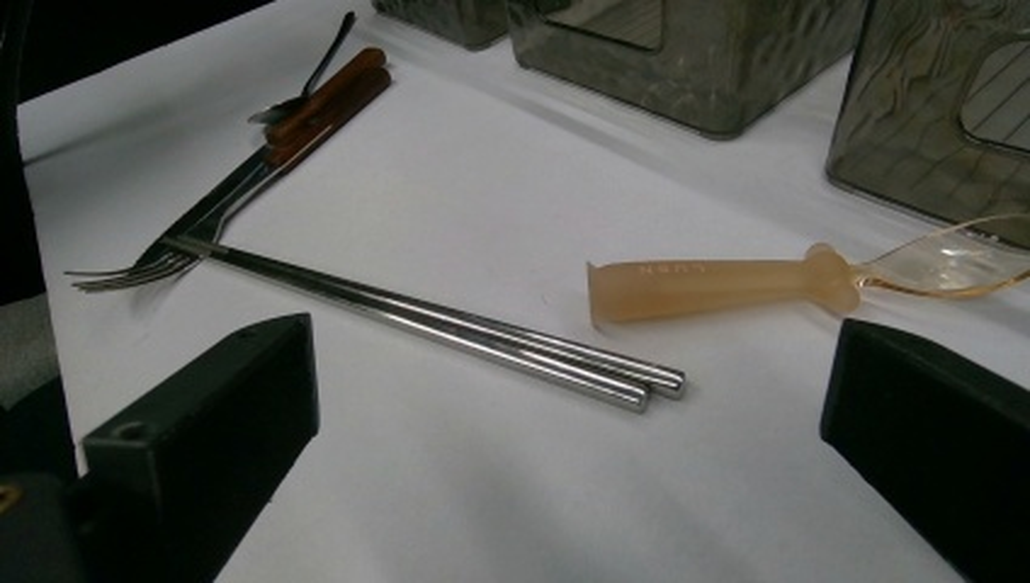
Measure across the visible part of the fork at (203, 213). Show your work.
True size ≈ 18.9 cm
Edges: (102, 290), (387, 76)
Size in the image = √((387 − 102)² + (290 − 76)²) = 356 px
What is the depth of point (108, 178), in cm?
31.9
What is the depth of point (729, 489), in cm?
13.2
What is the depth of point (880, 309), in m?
0.16
